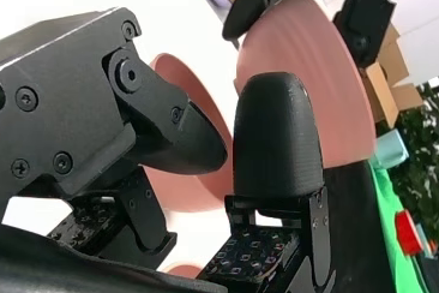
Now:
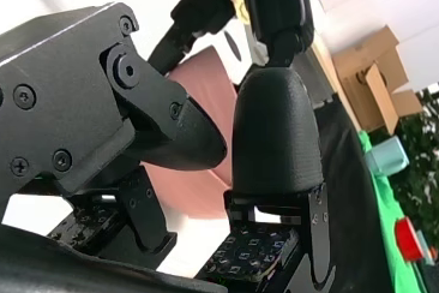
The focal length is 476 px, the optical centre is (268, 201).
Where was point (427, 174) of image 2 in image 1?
[427, 168]
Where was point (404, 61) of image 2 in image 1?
[405, 55]
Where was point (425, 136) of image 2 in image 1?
[425, 130]
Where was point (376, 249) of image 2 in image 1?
[375, 242]
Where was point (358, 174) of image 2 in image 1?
[357, 167]
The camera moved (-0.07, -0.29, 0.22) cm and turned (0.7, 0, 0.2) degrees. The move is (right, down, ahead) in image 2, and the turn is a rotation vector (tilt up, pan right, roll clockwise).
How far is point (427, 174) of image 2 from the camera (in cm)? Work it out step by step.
Match in image 1: (427, 168)
Lens distortion: small
With the camera's turn undone = (427, 168) rotated by (-0.7, 0, -0.2) degrees = (427, 173)
Parallax in y = 173 - 174 = -1 px, too small to triangulate
Estimated depth ≈ 347.7 cm
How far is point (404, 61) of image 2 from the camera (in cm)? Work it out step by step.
Match in image 1: (405, 55)
Lens distortion: small
With the camera's turn undone = (405, 55) rotated by (-0.7, 0, -0.2) degrees = (404, 61)
Parallax in x = 404 - 404 = 0 px, too small to triangulate
Estimated depth ≈ 243.2 cm
